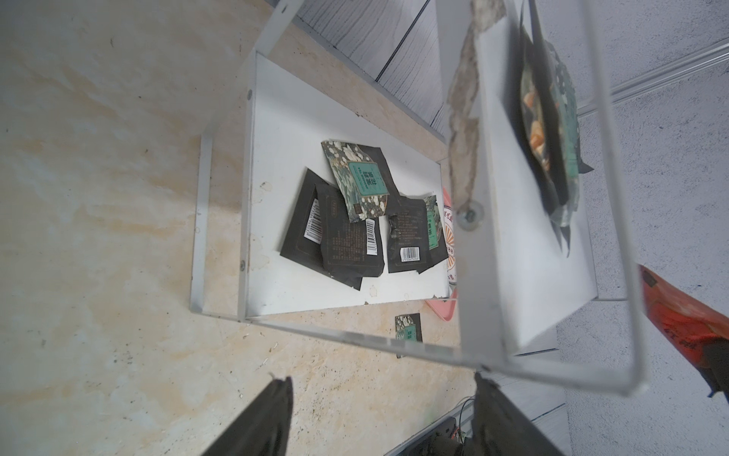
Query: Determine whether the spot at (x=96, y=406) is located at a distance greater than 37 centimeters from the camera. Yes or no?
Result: no
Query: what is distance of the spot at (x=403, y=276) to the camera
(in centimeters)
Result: 31.0 centimeters
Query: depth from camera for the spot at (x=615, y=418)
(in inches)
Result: 23.3 inches
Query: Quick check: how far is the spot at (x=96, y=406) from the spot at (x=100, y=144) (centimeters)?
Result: 22.9 centimeters
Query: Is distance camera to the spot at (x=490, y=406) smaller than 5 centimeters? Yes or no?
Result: no
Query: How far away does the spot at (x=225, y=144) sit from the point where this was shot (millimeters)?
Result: 333 millimeters
